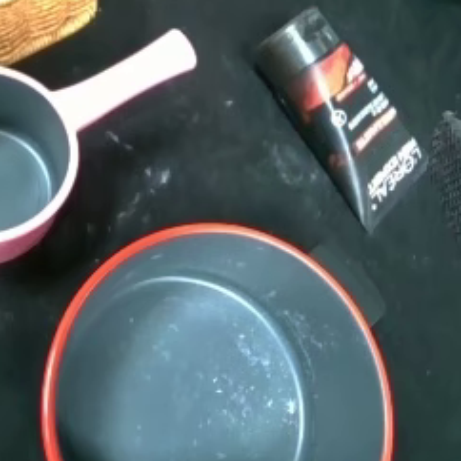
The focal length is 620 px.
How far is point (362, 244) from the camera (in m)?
0.362
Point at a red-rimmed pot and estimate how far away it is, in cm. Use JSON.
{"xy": [218, 387], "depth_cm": 31.0}
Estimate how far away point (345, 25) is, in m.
0.430
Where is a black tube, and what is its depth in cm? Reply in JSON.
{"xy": [332, 100], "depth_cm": 35.7}
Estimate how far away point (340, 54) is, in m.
0.360
